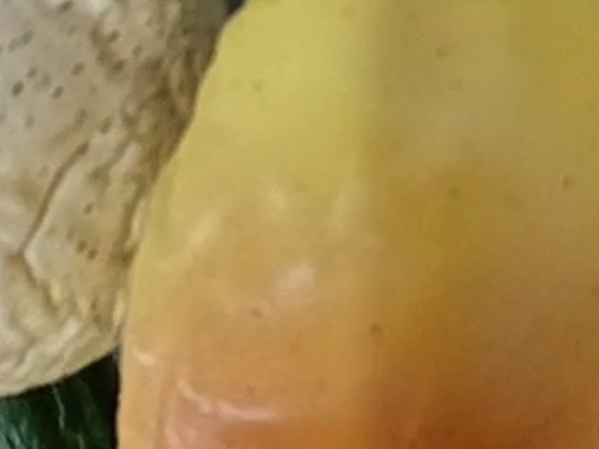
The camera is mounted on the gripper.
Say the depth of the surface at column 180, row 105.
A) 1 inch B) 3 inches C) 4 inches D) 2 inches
B
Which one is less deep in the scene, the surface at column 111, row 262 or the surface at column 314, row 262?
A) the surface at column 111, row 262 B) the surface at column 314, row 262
B
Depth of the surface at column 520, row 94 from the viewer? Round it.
2 inches
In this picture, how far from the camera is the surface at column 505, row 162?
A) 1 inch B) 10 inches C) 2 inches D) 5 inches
C
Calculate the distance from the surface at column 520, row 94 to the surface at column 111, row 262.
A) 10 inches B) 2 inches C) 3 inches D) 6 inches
B
